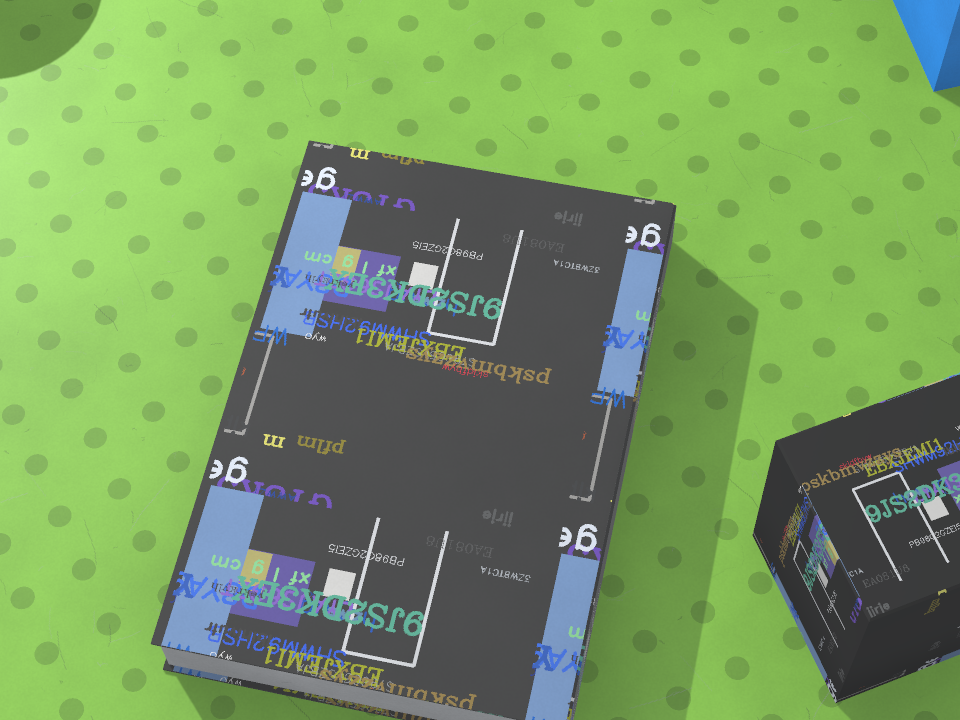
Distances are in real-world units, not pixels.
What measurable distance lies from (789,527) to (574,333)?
0.346 ft

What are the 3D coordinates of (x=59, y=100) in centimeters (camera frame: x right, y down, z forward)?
(-16.0, -9.9, 76.4)

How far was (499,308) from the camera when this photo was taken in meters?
0.688

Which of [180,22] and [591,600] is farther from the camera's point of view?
[180,22]

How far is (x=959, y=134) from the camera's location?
748mm

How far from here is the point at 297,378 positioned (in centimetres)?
67.7

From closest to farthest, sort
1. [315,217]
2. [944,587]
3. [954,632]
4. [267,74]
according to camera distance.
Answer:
[944,587] < [954,632] < [315,217] < [267,74]

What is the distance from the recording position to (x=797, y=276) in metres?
0.720

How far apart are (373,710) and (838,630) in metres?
0.150

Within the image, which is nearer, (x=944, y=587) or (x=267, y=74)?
(x=944, y=587)

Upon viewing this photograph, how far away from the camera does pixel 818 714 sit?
0.643m

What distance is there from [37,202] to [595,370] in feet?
0.728

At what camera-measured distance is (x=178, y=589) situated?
25.24 inches

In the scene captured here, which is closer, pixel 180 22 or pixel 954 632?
pixel 954 632

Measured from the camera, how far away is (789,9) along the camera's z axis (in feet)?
2.549

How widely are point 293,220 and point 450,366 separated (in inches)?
3.19

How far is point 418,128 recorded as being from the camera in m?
0.754

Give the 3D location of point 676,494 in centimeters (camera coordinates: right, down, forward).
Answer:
(6.7, 4.6, 68.0)

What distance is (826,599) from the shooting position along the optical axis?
0.614 metres

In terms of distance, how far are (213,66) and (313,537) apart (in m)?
0.214

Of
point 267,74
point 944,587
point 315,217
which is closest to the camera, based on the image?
point 944,587

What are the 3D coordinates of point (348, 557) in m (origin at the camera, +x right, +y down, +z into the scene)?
(-0.042, 0.063, 0.645)

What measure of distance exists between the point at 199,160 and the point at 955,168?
280 millimetres
